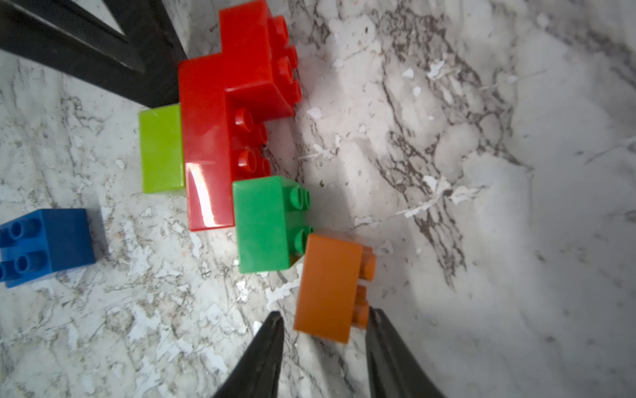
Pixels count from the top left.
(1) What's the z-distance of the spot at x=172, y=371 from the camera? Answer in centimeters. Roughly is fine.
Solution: approx. 12 cm
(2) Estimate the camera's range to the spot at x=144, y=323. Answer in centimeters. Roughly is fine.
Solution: approx. 12 cm
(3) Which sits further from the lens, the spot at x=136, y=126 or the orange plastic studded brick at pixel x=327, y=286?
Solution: the spot at x=136, y=126
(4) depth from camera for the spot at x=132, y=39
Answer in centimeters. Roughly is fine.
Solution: approx. 8 cm
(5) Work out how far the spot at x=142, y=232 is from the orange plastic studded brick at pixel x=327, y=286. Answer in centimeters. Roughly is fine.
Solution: approx. 11 cm
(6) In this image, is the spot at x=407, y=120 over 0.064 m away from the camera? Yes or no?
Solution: yes
